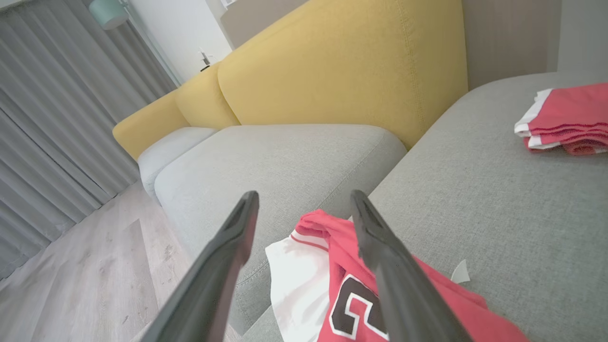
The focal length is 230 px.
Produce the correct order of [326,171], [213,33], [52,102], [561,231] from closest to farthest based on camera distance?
1. [561,231]
2. [326,171]
3. [213,33]
4. [52,102]

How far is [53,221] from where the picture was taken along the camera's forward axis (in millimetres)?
2465

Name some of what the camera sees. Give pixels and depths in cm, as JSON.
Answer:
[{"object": "yellow backrest", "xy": [342, 71], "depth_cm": 64.6}]

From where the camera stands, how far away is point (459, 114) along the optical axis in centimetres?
46.0

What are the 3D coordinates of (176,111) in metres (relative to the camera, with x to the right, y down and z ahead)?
(-1.286, -0.705, 2.304)

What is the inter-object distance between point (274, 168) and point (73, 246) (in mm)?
2551

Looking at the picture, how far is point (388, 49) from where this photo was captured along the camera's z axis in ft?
1.730

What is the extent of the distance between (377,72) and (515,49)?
15.18 inches

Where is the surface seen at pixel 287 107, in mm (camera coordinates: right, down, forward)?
(-71, -306, 948)

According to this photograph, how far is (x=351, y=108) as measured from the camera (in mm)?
703

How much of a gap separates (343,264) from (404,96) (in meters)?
0.525

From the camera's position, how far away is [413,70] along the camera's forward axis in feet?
1.761

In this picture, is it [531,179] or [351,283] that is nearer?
[351,283]

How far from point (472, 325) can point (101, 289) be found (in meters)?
1.714

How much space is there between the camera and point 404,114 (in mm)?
603

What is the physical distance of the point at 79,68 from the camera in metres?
2.404

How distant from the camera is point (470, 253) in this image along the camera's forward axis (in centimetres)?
22.5

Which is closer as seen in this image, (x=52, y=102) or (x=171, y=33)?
(x=171, y=33)
